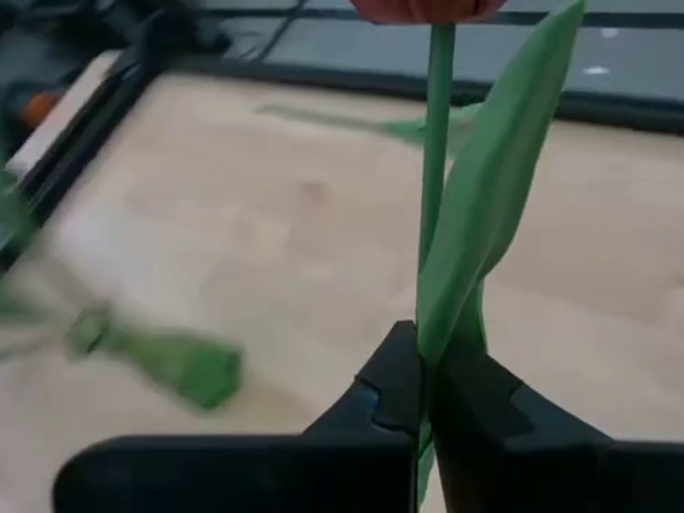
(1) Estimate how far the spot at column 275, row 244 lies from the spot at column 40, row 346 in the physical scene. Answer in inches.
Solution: 11.6 inches
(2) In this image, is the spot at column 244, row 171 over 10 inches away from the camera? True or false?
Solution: true
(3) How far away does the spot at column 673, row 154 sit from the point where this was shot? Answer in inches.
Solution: 12.9 inches
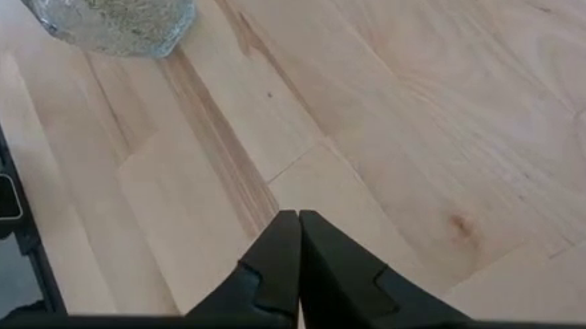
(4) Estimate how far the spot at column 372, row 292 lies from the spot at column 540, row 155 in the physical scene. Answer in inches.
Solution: 6.8 inches
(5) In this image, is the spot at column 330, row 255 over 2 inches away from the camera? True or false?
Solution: true
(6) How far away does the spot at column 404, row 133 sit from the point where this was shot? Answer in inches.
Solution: 9.0 inches
